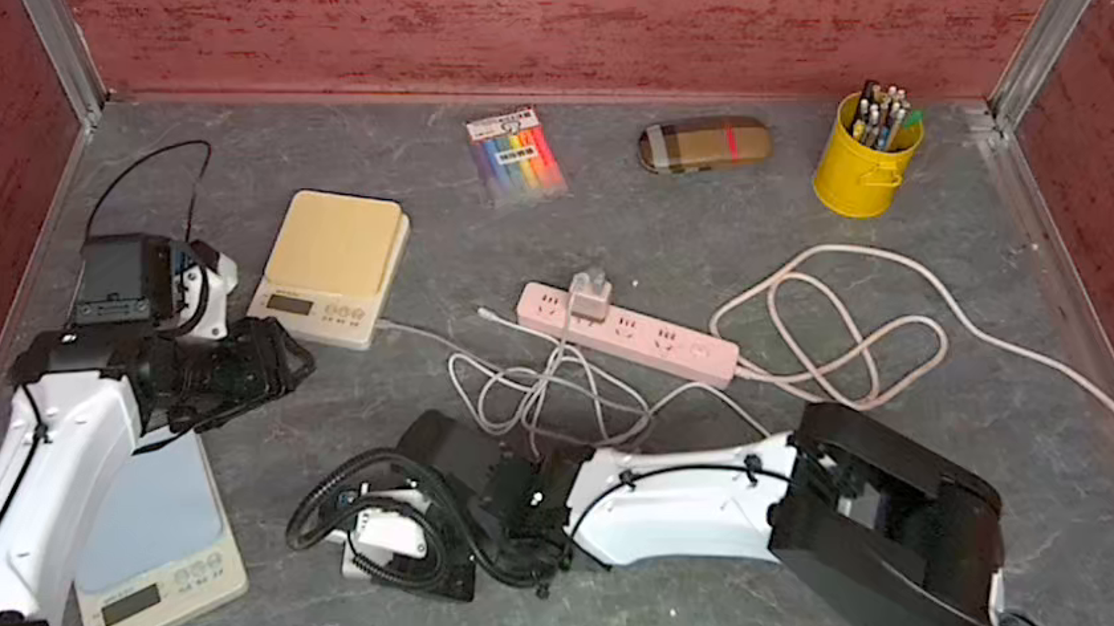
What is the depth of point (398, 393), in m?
0.976
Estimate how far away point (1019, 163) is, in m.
1.240
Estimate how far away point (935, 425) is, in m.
0.962
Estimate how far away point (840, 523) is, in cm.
49.5
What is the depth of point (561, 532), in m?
0.640
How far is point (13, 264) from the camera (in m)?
1.099
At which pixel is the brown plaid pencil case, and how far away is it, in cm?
(708, 139), 117.7 cm
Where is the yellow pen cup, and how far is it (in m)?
(856, 179), 1.071 m
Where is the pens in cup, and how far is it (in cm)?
(881, 116), 99.2 cm
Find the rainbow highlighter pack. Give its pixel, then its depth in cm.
(517, 155), 115.1 cm
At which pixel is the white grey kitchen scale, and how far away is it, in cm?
(187, 564), 84.6 cm
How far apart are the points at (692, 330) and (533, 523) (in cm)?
39.1
